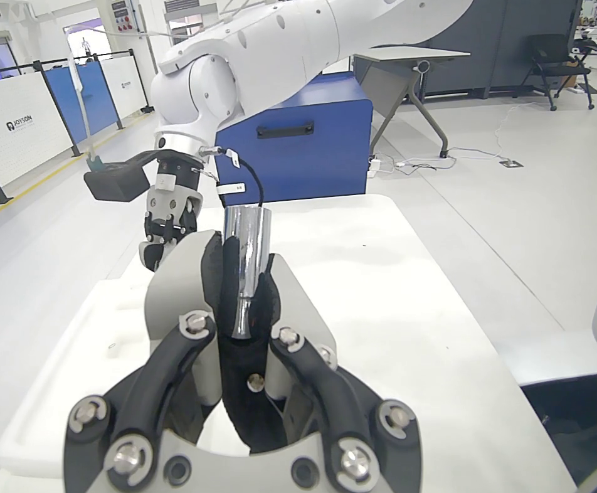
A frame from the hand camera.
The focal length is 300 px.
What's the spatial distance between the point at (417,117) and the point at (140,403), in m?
4.160 m
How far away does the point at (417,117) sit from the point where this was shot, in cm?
369.4 cm
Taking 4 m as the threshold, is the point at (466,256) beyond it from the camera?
No
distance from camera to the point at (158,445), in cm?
5.6 cm
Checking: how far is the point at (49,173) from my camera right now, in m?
3.193 m
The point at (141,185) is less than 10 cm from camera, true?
No
